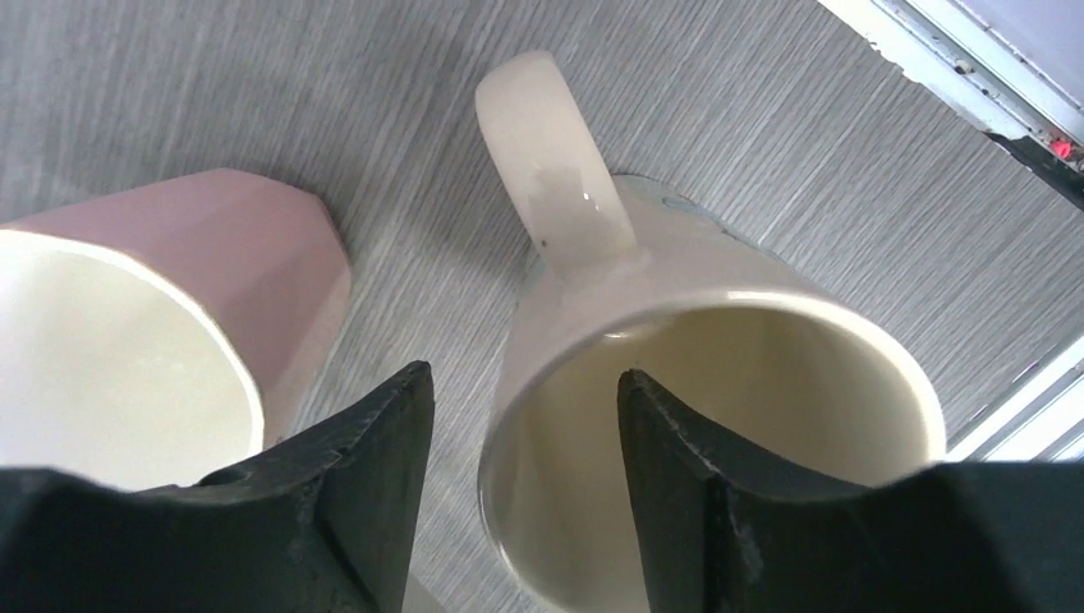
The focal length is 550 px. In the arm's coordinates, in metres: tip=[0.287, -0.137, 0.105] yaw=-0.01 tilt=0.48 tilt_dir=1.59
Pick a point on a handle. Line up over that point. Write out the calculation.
Handle: pixel (543, 152)
Spot straight below the gripper: (524, 380)
Error right in the image ≈ 0.004 m
Error up in the image ≈ 0.062 m
Image right, in the arm's axes = (cos(yaw), sin(yaw)) = (cos(-0.01), sin(-0.01)) = (1.000, -0.010)
Image up, in the arm's axes = (-sin(yaw), cos(yaw)) = (0.010, 1.000)
Move = error right × image right + error up × image up = 0.004 × (1.000, -0.010) + 0.062 × (0.010, 1.000) = (0.005, 0.062) m
Target = tip + move = (0.287, -0.137) + (0.005, 0.062) = (0.292, -0.075) m
Length of the move = √(0.005² + 0.062²) = 0.062 m
Lined up before moving (within 0.02 m)? 0.062 ≥ 0.02, so no
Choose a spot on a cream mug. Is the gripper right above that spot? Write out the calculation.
Cream mug: pixel (656, 296)
Spot straight below the gripper: (524, 380)
Error right in the image ≈ 0.024 m
Error up in the image ≈ 0.040 m
Image right, in the arm's axes = (cos(yaw), sin(yaw)) = (cos(-0.01), sin(-0.01)) = (1.000, -0.010)
Image up, in the arm's axes = (-sin(yaw), cos(yaw)) = (0.010, 1.000)
Move = error right × image right + error up × image up = 0.024 × (1.000, -0.010) + 0.040 × (0.010, 1.000) = (0.024, 0.040) m
Target = tip + move = (0.287, -0.137) + (0.024, 0.040) = (0.311, -0.097) m
Length of the move = √(0.024² + 0.040²) = 0.047 m
Lined up (within 0.02 m)? 0.047 ≥ 0.02, so no
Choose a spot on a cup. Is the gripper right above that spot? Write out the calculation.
Cup: pixel (174, 281)
Spot straight below the gripper: (524, 380)
Error right in the image ≈ -0.075 m
Error up in the image ≈ 0.034 m
Image right, in the arm's axes = (cos(yaw), sin(yaw)) = (cos(-0.01), sin(-0.01)) = (1.000, -0.010)
Image up, in the arm's axes = (-sin(yaw), cos(yaw)) = (0.010, 1.000)
Move = error right × image right + error up × image up = -0.075 × (1.000, -0.010) + 0.034 × (0.010, 1.000) = (-0.075, 0.035) m
Target = tip + move = (0.287, -0.137) + (-0.075, 0.035) = (0.212, -0.102) m
Length of the move = √((-0.075)² + 0.035²) = 0.083 m
Lined up (within 0.02 m)? 0.083 ≥ 0.02, so no
